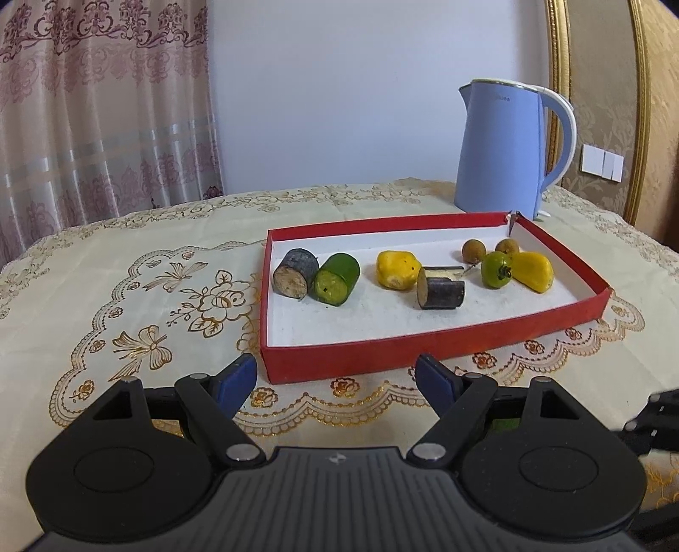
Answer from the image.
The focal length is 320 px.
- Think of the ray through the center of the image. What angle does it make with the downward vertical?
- 59°.
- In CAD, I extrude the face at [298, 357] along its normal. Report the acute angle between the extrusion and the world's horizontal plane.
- 1°.
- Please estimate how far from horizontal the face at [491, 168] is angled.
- 85°.
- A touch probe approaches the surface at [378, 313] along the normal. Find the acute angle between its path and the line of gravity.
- 1°.
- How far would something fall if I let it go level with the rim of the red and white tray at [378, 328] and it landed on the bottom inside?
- 3.2 centimeters.
